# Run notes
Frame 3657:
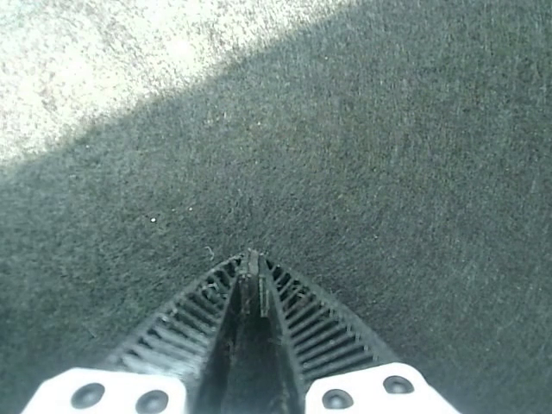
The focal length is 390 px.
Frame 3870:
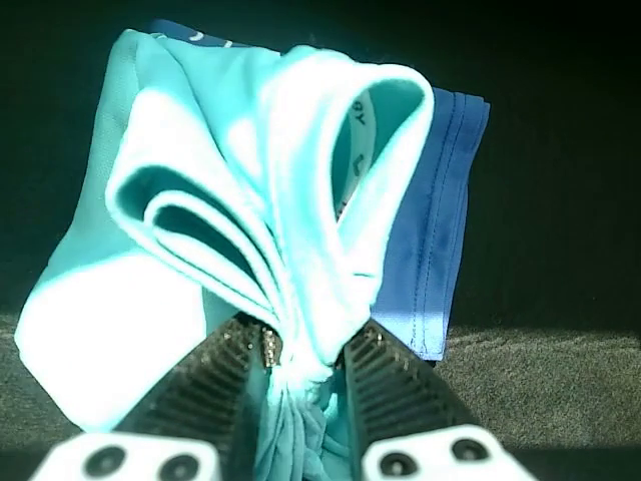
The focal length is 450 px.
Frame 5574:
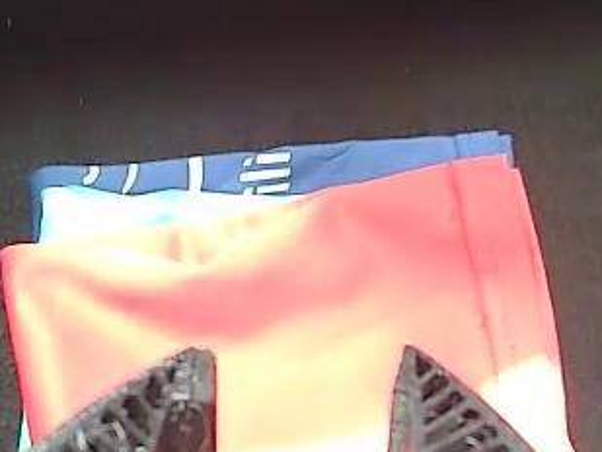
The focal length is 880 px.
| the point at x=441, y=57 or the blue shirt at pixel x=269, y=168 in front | the blue shirt at pixel x=269, y=168 |
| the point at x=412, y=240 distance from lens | 323 millimetres |
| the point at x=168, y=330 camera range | 289 millimetres |
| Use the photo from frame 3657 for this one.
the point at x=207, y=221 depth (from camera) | 133 millimetres |
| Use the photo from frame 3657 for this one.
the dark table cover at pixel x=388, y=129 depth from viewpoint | 136 millimetres |
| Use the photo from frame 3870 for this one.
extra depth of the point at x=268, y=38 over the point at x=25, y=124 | 34 millimetres |
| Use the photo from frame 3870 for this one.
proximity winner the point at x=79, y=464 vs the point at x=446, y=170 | the point at x=79, y=464 |
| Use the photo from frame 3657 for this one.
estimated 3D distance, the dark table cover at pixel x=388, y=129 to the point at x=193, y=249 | 79 millimetres |
